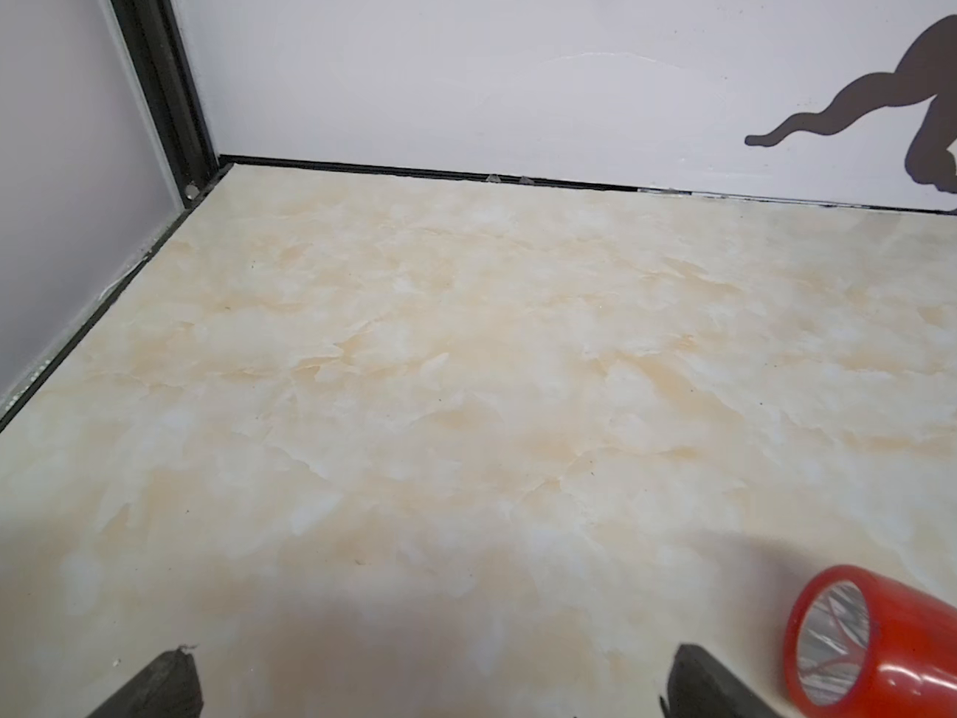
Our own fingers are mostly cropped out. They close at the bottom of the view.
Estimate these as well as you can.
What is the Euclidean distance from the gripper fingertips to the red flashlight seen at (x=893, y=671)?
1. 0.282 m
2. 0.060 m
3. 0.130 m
3. 0.130 m
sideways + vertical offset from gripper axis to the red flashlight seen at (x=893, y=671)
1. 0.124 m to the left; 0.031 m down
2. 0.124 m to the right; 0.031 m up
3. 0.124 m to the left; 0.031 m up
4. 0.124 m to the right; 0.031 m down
4. 0.124 m to the right; 0.031 m down
